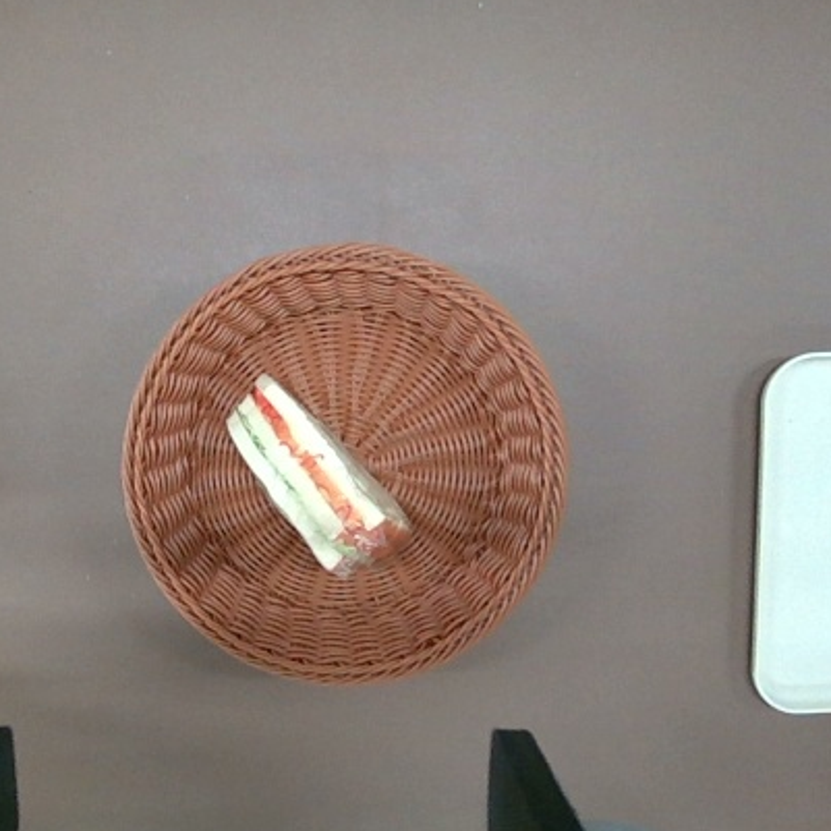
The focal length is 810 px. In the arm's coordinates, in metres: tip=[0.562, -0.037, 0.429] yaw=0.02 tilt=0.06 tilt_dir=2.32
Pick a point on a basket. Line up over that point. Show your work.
Basket: at (479, 558)
Going straight down, the gripper lands at: (317, 509)
Offset right in the picture ≈ 0.110 m
Offset up in the picture ≈ -0.049 m
Picture right, in the arm's axes = (cos(yaw), sin(yaw)) = (cos(0.02), sin(0.02)) = (1.000, 0.020)
Picture up, in the arm's axes = (-sin(yaw), cos(yaw)) = (-0.020, 1.000)
Move = offset right × picture right + offset up × picture up = 0.110 × (1.000, 0.020) + (-0.049) × (-0.020, 1.000) = (0.111, -0.047) m
Goal = tip + move = (0.562, -0.037) + (0.111, -0.047) = (0.673, -0.084) m
Length of the move = √(0.111² + (-0.047)²) = 0.121 m
Already lined up (within 0.02 m)? 0.121 ≥ 0.02, so no
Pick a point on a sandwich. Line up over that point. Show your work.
Sandwich: at (313, 475)
Going straight down, the gripper lands at: (317, 509)
Offset right in the picture ≈ -0.003 m
Offset up in the picture ≈ 0.018 m
Picture right, in the arm's axes = (cos(yaw), sin(yaw)) = (cos(0.02), sin(0.02)) = (1.000, 0.020)
Picture up, in the arm's axes = (-sin(yaw), cos(yaw)) = (-0.020, 1.000)
Move = offset right × picture right + offset up × picture up = -0.003 × (1.000, 0.020) + 0.018 × (-0.020, 1.000) = (-0.003, 0.018) m
Goal = tip + move = (0.562, -0.037) + (-0.003, 0.018) = (0.559, -0.019) m
Length of the move = √((-0.003)² + 0.018²) = 0.018 m
Already lined up (within 0.02 m)? 0.018 < 0.02, so yes
